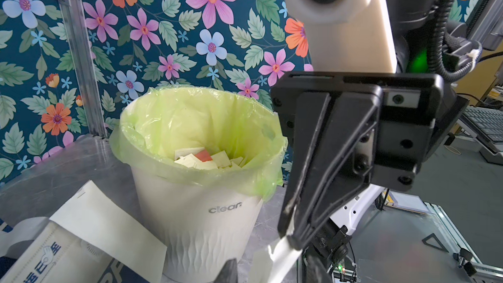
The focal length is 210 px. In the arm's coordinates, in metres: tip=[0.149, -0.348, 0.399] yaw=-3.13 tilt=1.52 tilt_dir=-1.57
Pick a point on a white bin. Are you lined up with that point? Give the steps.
White bin: pixel (198, 207)
Where the gripper would land if it went straight down: (274, 273)
Offset right in the picture ≈ -0.080 m
Offset up in the picture ≈ 0.165 m
Picture right, in the arm's axes = (cos(yaw), sin(yaw)) = (cos(-3.13), sin(-3.13)) = (-1.000, -0.012)
Picture up, in the arm's axes = (-sin(yaw), cos(yaw)) = (0.012, -1.000)
Move = offset right · picture right + offset up · picture up = -0.080 · (-1.000, -0.012) + 0.165 · (0.012, -1.000) = (0.082, -0.164) m
New position = tip + move = (0.149, -0.348) + (0.082, -0.164) = (0.231, -0.512) m
Distance to move = √(0.082² + (-0.164)²) = 0.183 m
Lined up (within 0.02 m)? 0.183 ≥ 0.02, so no
